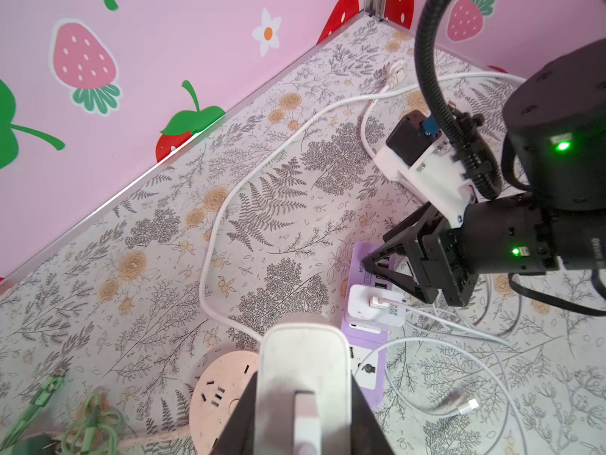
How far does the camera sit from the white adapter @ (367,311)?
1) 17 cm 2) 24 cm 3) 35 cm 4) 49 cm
2
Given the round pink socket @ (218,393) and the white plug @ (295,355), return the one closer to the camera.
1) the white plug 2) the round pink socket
1
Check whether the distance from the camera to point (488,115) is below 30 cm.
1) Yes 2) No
2
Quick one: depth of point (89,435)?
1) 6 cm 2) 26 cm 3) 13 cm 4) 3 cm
2
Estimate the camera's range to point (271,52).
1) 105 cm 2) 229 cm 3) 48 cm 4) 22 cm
3
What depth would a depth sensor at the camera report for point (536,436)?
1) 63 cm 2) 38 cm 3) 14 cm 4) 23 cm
4
